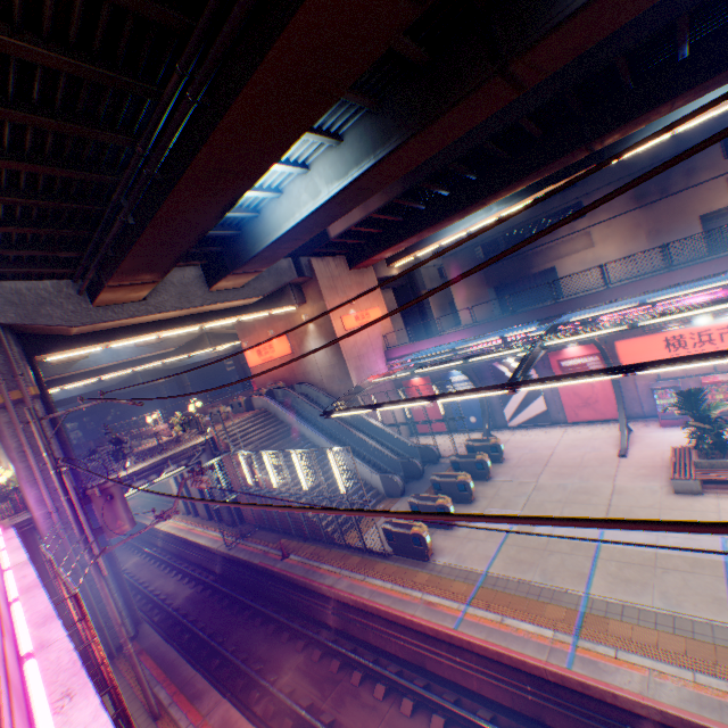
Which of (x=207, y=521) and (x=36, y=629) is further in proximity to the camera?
(x=207, y=521)

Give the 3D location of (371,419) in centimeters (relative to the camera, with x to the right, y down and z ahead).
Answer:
(51, 384, 2533)

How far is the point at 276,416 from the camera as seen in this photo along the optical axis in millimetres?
24875

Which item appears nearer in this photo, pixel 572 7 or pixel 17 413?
pixel 572 7

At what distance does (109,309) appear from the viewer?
53.4 ft

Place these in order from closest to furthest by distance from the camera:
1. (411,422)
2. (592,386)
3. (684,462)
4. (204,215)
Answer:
1. (204,215)
2. (684,462)
3. (592,386)
4. (411,422)

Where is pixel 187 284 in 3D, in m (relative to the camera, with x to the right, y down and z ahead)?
(-9.22, -4.12, 18.97)

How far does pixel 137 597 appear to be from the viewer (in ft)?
68.4

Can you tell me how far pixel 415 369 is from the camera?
14398 millimetres

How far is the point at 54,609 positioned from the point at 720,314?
23859 millimetres

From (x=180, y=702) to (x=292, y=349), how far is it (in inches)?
831

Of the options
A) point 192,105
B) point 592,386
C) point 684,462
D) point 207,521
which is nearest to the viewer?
point 192,105

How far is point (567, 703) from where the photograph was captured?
27.7 feet

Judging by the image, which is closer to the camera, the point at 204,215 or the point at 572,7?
the point at 572,7

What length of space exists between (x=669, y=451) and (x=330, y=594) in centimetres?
1540

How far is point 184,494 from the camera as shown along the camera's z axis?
28.5m

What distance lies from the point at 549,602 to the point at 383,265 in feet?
86.7

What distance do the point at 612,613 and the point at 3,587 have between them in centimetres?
1412

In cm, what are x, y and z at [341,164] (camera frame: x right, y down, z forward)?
(-75, -672, 1226)

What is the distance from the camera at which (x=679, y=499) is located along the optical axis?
12.6 meters

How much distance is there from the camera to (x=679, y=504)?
12.4 meters

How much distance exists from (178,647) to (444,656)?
1157 centimetres

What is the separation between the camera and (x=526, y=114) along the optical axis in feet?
49.5
